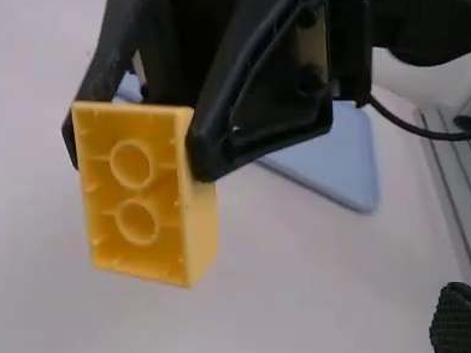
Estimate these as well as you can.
**Question:** gripper aperture needed for the yellow block, in cm?
**Answer:** 3.5 centimeters

